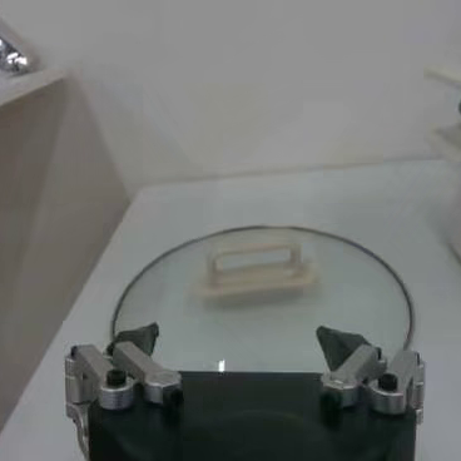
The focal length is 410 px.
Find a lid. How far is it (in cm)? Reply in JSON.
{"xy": [241, 292], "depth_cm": 37.5}
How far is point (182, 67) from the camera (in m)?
0.598
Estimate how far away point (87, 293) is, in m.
0.442
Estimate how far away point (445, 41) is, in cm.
56.3
